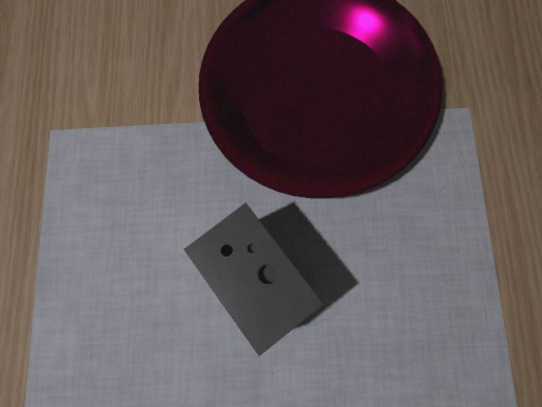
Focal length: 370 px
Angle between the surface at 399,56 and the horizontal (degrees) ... 32
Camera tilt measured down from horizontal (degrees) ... 78
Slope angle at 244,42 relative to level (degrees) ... 33
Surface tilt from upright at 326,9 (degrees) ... 57
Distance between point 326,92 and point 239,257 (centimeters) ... 19
